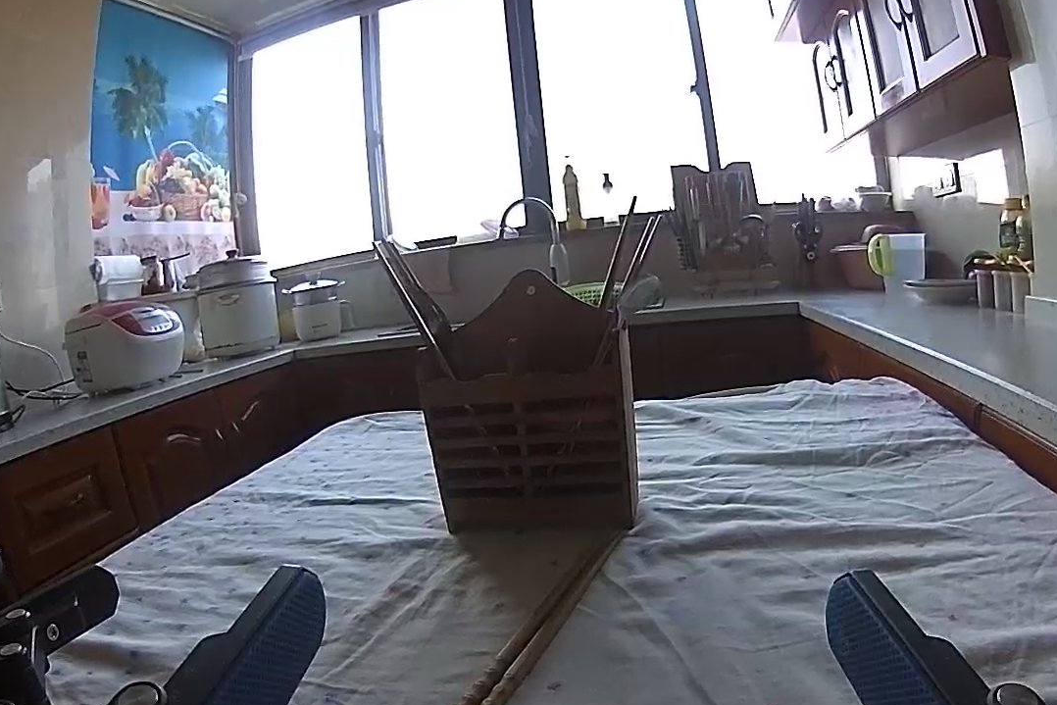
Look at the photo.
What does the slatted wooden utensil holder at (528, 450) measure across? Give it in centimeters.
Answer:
About 14.8 centimeters
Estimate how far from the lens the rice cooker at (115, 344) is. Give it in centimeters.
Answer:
About 110.8 centimeters
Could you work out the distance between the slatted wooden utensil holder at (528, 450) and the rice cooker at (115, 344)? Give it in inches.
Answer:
About 49.1 inches
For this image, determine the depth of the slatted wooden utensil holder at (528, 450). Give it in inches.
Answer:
About 16.5 inches
